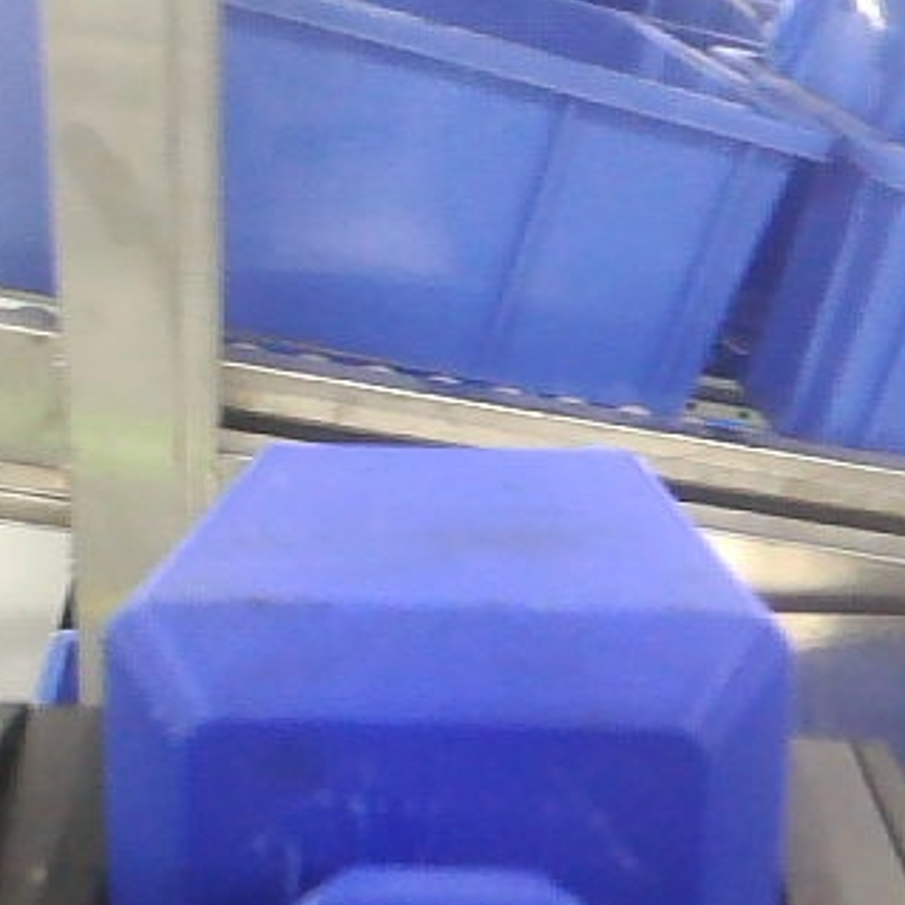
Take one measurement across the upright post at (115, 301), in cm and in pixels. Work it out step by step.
True span: about 6.5 cm
Edge pixels: (57, 303), (219, 298)
Span in the image = sqrt((219 - 57)^2 + (303 - 298)^2) = 162 px
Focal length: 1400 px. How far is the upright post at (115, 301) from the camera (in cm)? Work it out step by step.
Distance from the camera = focal length * true span / span in the image = 1400 * 6.5 / 162 = 56.2 cm
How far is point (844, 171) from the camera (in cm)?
70.5
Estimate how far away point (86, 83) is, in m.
0.53
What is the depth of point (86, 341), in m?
0.58
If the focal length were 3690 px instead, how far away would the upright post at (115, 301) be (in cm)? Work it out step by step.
Distance from the camera = focal length * true span / span in the image = 3690 * 6.5 / 162 = 148.1 cm
